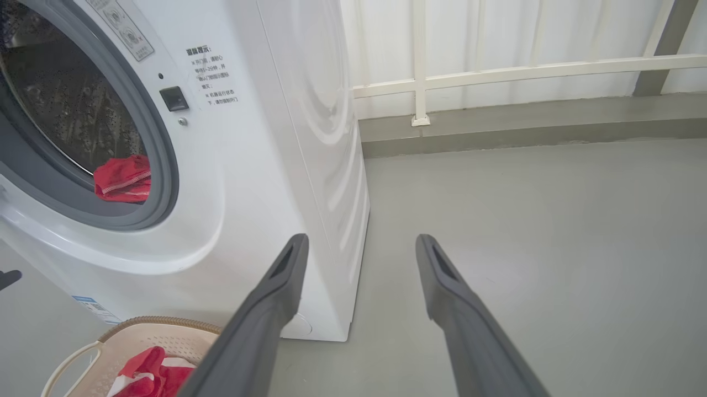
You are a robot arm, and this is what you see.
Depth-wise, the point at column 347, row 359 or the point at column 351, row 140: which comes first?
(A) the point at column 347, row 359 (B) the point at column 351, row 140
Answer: (A)
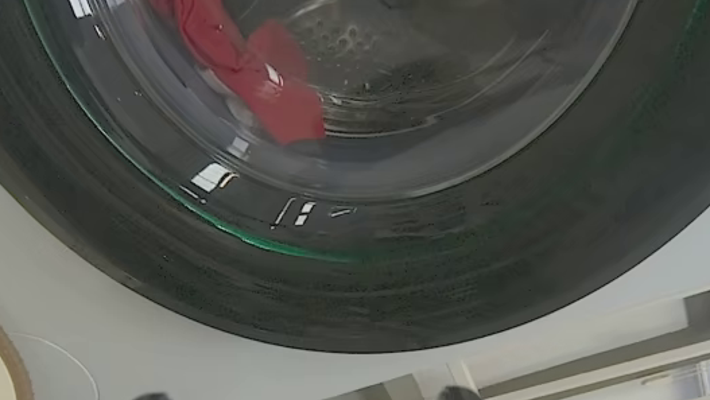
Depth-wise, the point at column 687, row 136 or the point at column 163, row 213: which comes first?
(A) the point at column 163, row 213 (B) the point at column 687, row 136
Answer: (B)
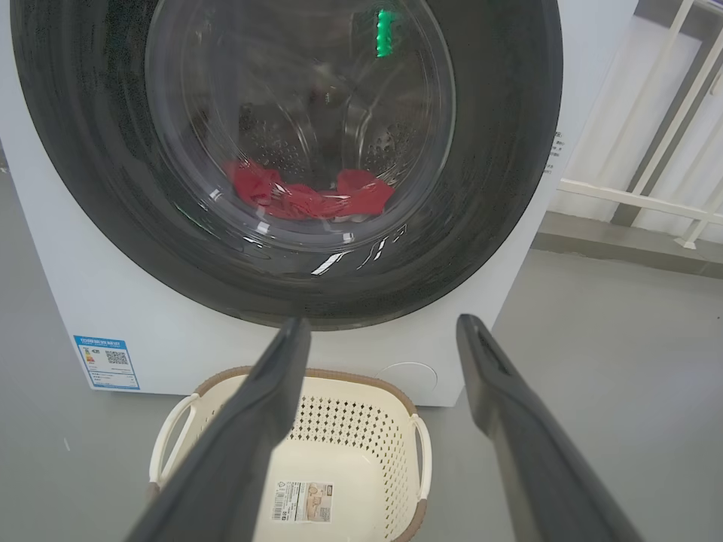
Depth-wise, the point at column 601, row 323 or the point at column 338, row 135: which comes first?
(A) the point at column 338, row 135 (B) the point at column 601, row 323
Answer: (A)
